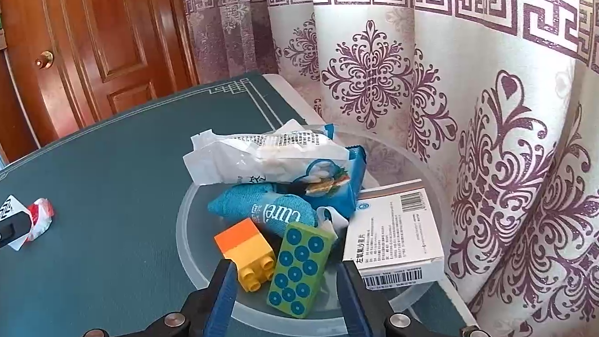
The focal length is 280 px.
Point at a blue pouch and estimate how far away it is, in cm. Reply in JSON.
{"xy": [262, 211], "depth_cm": 20.6}
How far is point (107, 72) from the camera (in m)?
0.81
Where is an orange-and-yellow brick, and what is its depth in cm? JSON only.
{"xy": [245, 247], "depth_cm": 18.9}
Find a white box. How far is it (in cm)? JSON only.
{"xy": [393, 235], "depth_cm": 16.7}
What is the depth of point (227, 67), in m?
0.58
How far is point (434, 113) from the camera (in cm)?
21.3
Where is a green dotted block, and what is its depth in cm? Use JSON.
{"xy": [300, 272], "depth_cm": 16.9}
